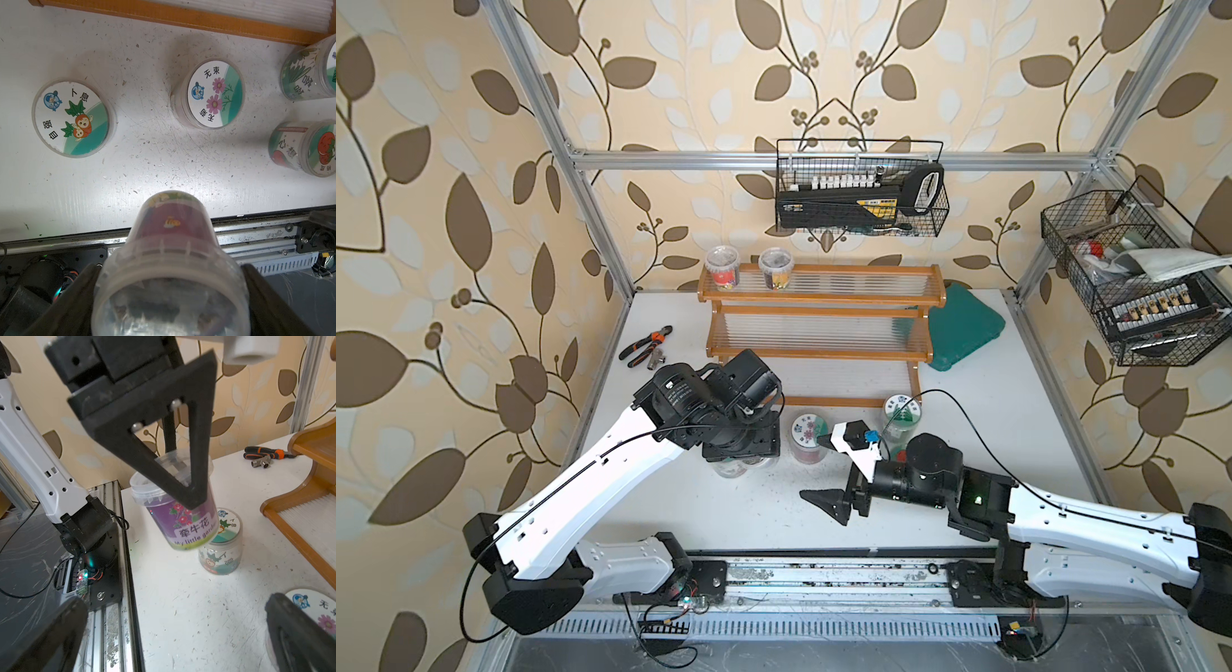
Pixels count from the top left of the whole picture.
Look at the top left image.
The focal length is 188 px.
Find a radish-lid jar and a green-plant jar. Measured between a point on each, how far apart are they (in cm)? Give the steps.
Radish-lid jar: pixel (73, 118), depth ≈ 21.0 cm
Green-plant jar: pixel (324, 63), depth ≈ 26.4 cm
Offset in the image plane ≈ 33.6 cm
Depth offset = 26.4 - 21.0 = 5.4 cm
Distance = √(offset in the image plane² + depth offset²) = √(33.6² + 5.4²) = 34.0 cm
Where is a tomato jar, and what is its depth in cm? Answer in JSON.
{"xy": [310, 148], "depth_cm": 28.1}
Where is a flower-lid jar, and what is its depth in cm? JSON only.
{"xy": [214, 94], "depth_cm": 23.7}
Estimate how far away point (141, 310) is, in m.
0.07
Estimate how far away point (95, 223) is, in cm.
32.8
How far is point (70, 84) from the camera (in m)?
0.20
